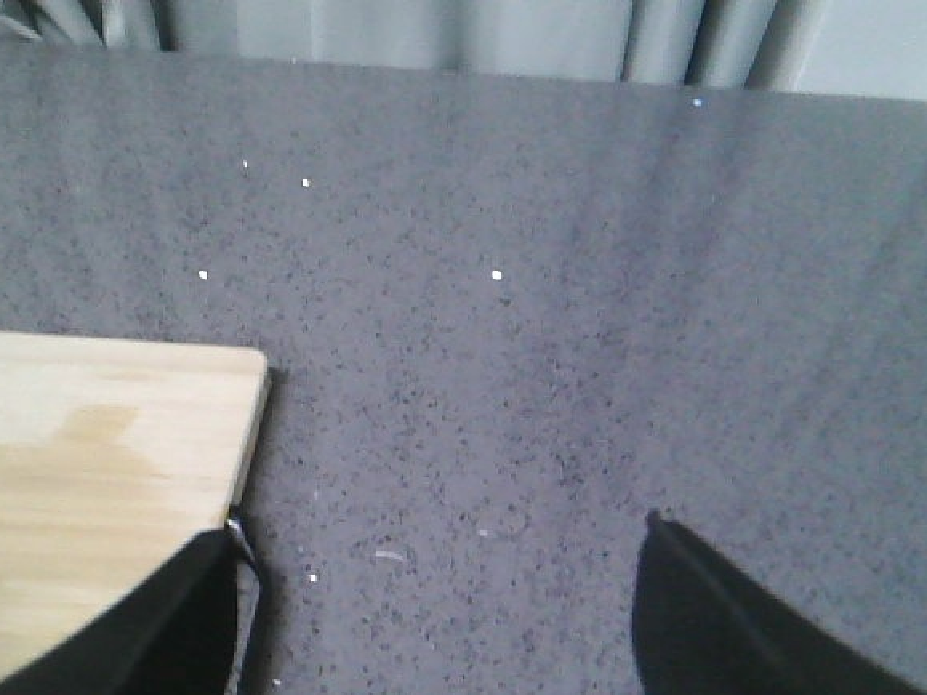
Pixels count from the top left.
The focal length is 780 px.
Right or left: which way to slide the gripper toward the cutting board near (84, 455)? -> Left, that's it.
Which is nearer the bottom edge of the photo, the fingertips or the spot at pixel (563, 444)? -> The fingertips are nearer the bottom of the photo than the spot at pixel (563, 444).
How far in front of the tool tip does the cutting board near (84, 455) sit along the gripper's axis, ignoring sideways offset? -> Estimated 6.7 in.
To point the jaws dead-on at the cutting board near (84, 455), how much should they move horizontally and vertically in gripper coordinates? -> It's 5.3 in left and 2.6 in down in the gripper's frame.
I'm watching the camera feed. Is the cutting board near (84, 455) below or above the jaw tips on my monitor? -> The cutting board near (84, 455) appears above the jaw tips in the photo.
